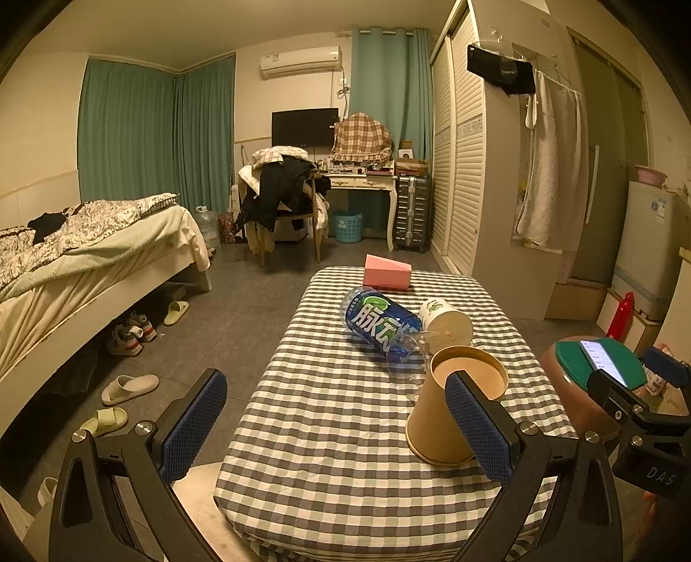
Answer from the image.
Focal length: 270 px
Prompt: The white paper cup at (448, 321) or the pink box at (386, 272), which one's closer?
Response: white paper cup

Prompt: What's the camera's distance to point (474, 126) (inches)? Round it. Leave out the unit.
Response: 48

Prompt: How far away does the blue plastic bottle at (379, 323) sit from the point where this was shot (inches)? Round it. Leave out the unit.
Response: 13

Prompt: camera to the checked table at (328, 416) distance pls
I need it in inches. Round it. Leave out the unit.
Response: 10

